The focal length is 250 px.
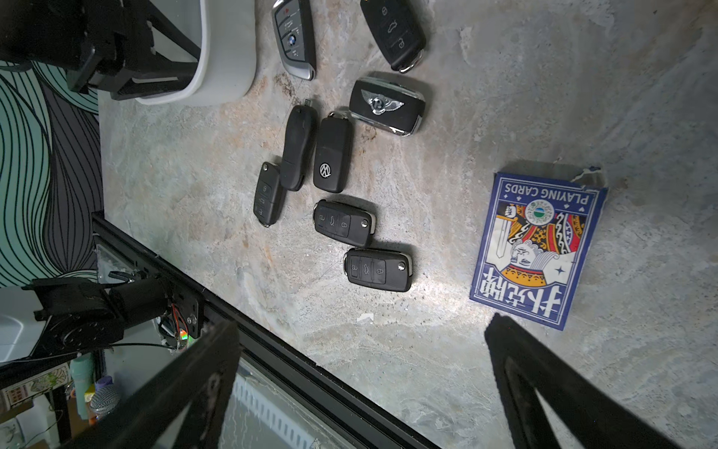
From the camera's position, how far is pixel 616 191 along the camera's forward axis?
161 mm

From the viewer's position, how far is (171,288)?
15.86 inches

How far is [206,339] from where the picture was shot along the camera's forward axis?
0.074m

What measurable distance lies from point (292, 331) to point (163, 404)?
255 millimetres

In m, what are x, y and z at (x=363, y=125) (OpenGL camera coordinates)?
(0.001, 0.085, -0.235)

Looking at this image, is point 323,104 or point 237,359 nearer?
point 237,359

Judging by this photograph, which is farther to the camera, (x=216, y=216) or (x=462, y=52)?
(x=216, y=216)

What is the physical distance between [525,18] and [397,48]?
0.089 meters

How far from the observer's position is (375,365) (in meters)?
0.248

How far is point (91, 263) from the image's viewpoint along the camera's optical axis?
587mm

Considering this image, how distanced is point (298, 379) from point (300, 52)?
33.2 cm

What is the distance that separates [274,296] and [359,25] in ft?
0.920

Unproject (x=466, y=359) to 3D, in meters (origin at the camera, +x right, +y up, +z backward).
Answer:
(0.087, -0.106, -0.210)

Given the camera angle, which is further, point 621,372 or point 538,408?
point 621,372

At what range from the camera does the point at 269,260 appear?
0.993ft

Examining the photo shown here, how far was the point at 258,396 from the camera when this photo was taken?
34.5 cm

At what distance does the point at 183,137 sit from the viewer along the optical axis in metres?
0.364
